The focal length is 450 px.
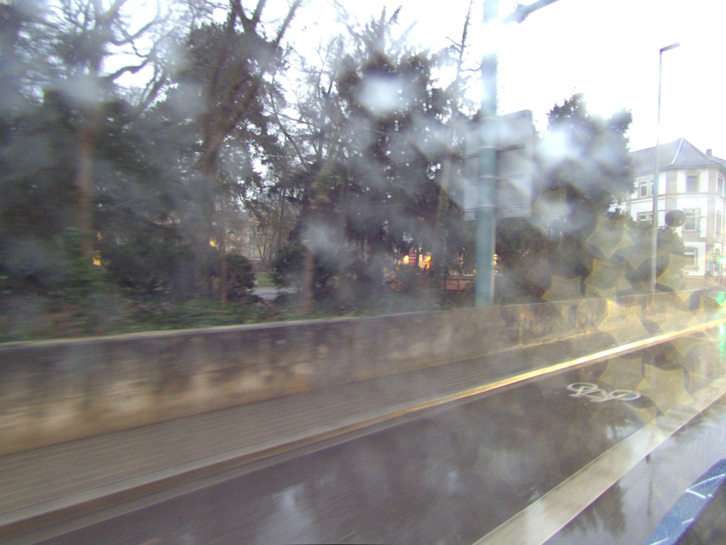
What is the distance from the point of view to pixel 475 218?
9.27 meters

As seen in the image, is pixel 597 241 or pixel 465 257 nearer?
pixel 465 257

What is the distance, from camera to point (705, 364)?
7.83 metres

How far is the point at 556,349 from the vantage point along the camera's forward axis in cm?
838

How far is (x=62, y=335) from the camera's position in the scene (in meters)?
5.10

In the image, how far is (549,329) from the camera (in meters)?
9.20

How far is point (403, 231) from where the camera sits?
1575 cm

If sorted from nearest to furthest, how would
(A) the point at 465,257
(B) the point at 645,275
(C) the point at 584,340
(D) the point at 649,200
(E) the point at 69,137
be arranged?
(E) the point at 69,137
(C) the point at 584,340
(A) the point at 465,257
(B) the point at 645,275
(D) the point at 649,200

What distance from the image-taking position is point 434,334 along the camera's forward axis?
21.8ft

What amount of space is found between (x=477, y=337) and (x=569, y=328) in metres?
3.47

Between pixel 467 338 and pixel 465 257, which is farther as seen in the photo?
pixel 465 257

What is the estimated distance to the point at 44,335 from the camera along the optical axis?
471 cm

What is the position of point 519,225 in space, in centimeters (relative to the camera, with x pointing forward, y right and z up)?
(1364, 464, 136)

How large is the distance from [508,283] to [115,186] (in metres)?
9.87

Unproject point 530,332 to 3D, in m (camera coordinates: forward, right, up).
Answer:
(8.67, 3.14, -1.08)

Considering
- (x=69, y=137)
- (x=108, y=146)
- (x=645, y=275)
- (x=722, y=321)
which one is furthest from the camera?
(x=645, y=275)

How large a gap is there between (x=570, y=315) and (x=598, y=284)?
21.6 ft

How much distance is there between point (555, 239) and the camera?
1438cm

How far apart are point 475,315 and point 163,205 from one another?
5.37 m

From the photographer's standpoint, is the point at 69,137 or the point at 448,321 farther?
the point at 448,321

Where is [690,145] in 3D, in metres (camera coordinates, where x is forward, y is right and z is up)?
(51.27, 35.88, 13.43)

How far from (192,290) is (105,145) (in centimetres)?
602

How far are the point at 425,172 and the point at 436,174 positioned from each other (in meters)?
2.14
